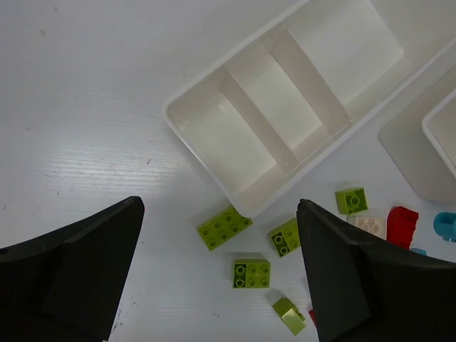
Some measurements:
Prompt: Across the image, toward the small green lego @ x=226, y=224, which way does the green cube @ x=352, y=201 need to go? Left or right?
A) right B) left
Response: B

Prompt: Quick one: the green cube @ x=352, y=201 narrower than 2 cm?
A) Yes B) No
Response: B

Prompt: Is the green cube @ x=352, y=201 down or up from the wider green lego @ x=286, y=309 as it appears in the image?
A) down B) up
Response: B

